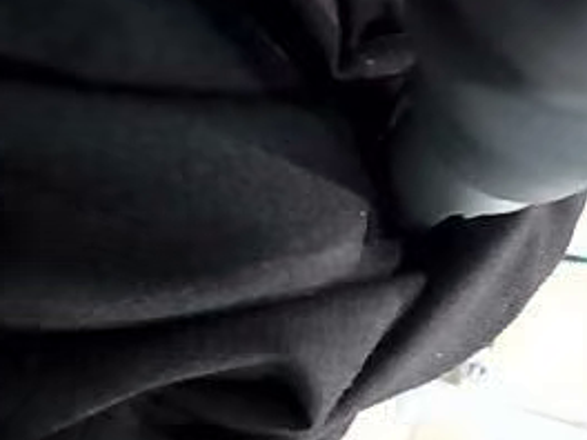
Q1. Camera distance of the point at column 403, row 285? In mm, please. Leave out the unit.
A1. 82

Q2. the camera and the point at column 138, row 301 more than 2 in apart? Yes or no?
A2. Yes.

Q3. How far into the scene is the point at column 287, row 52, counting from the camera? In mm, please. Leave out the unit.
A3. 84

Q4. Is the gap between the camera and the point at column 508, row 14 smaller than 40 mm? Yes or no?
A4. No.

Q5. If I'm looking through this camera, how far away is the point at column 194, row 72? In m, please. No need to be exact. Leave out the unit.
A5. 0.08

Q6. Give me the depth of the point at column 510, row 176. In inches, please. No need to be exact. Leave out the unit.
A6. 3

